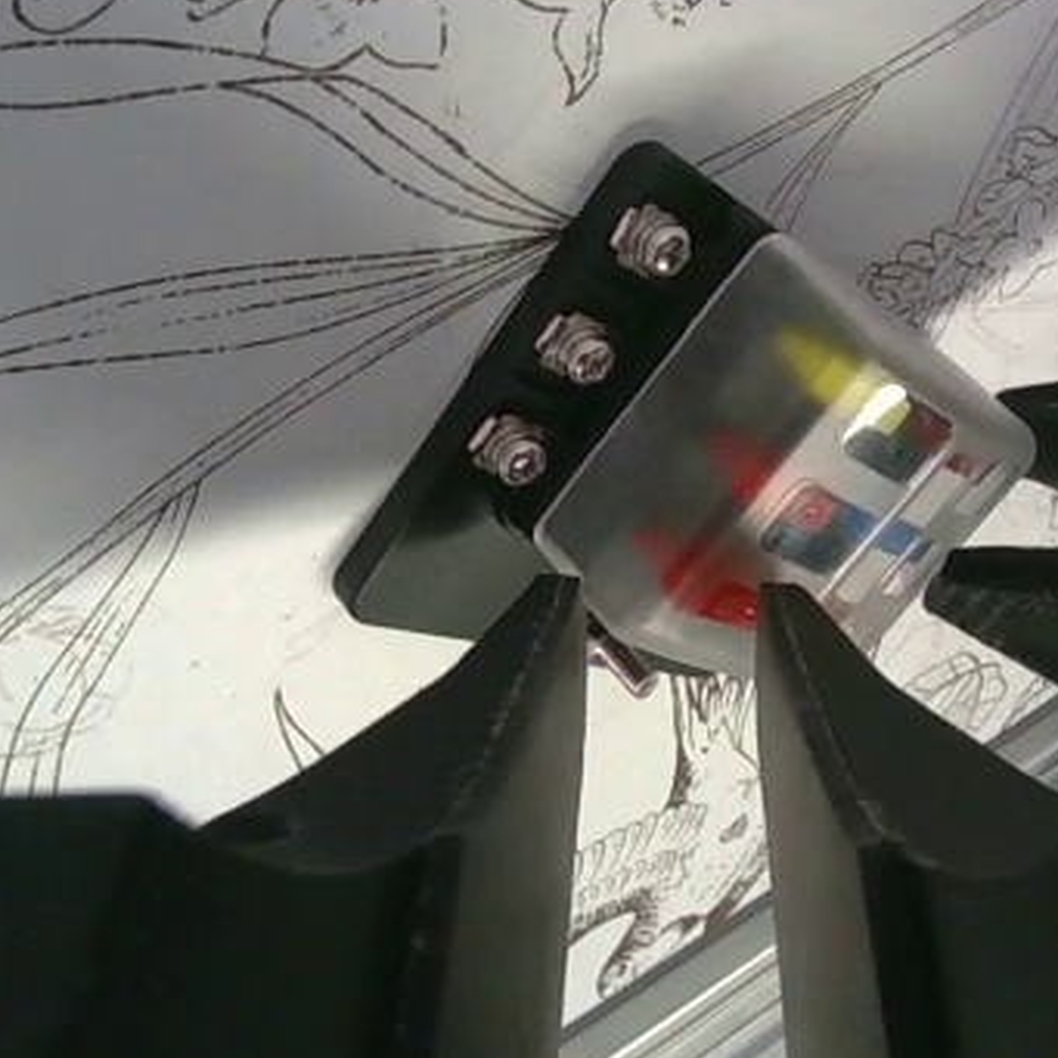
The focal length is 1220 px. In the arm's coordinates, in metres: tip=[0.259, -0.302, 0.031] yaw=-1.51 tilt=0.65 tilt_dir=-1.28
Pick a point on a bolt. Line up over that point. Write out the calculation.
Bolt: pixel (575, 352)
Spot straight below the gripper: (633, 603)
Error right in the picture ≈ 0.005 m, ignoring height (the point only appears left of the landing spot because of the viewpoint)
Error up in the picture ≈ 0.027 m
Picture right, in the arm's axes = (cos(yaw), sin(yaw)) = (cos(-1.51), sin(-1.51)) = (0.061, -0.998)
Picture up, in the arm's axes = (-sin(yaw), cos(yaw)) = (0.998, 0.061)
Move = error right × picture right + error up × picture up = 0.005 × (0.061, -0.998) + 0.027 × (0.998, 0.061) = (0.027, -0.003) m
Target = tip + move = (0.259, -0.302) + (0.027, -0.003) = (0.286, -0.305) m
Length of the move = √(0.027² + (-0.003)²) = 0.027 m
Lined up to begin with (within 0.02 m)? 0.027 ≥ 0.02, so no
